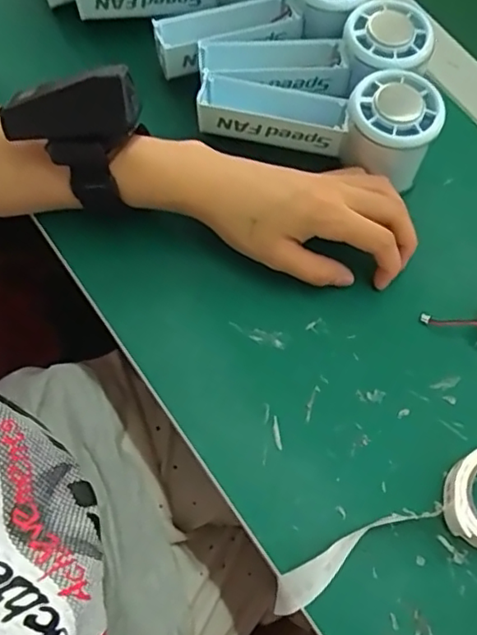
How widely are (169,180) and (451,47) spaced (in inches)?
10.17

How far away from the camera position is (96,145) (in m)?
0.338

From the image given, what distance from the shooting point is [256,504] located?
1.071ft

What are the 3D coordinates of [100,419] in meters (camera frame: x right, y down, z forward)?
(-0.111, 0.083, 0.492)

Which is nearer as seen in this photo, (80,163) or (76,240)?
(80,163)

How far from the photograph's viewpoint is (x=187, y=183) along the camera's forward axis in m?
0.360

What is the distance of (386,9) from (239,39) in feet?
0.317

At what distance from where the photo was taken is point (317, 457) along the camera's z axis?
337mm

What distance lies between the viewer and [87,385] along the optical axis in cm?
50.1

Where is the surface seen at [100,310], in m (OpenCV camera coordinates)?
(-0.083, -0.004, 0.375)

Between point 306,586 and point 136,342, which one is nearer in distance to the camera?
point 306,586

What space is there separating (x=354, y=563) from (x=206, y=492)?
0.218 m

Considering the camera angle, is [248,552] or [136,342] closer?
[136,342]

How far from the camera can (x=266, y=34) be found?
1.378ft

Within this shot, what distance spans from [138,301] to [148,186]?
0.224 ft

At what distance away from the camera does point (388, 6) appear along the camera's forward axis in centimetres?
39.5

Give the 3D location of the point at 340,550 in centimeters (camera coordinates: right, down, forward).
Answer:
(5.4, 12.3, 30.6)

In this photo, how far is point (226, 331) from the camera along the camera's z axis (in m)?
0.370

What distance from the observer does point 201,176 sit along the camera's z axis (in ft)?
1.181

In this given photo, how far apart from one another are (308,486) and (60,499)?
0.132 m

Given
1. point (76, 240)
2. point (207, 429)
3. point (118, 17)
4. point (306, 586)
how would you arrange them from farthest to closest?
point (118, 17) > point (76, 240) > point (207, 429) > point (306, 586)

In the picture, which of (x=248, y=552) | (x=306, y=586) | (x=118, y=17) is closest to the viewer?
(x=306, y=586)

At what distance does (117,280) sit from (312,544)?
0.195m
